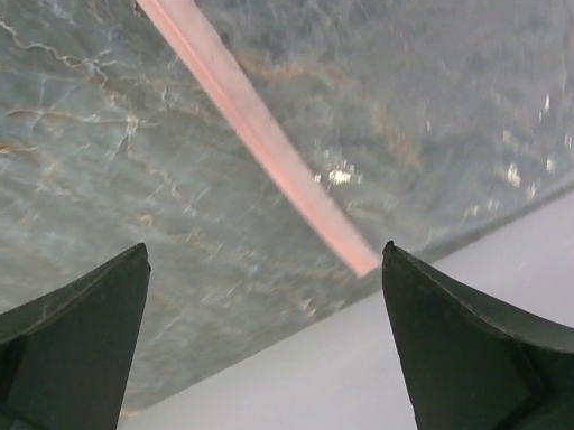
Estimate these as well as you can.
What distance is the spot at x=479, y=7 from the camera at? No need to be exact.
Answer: 0.18 m
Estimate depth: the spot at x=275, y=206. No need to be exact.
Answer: 0.23 m
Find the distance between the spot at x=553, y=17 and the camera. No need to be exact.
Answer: 0.19 m
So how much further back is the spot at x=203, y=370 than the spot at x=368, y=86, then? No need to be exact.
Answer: 0.12 m
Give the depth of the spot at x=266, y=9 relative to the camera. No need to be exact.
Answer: 0.16 m
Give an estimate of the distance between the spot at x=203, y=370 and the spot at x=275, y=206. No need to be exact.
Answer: 0.16 m
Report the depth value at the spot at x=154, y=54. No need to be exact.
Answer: 0.16 m
